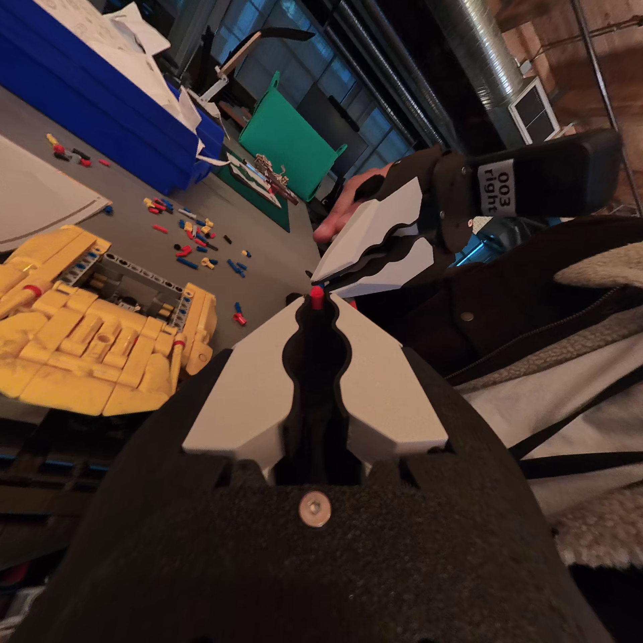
Operator: From where this photo was taken, how far away is point (x=227, y=11)?
Robot: 4.708 meters
Operator: depth from camera for point (x=96, y=394)
Robot: 0.107 meters
Operator: Less than 0.15 meters between the lens and point (x=185, y=94)?
Robot: no
Operator: What's the range from the camera to point (x=432, y=296)?
Robot: 0.384 meters
Operator: Between point (x=65, y=104) and point (x=241, y=388), which is at greater depth?
Robot: point (x=65, y=104)
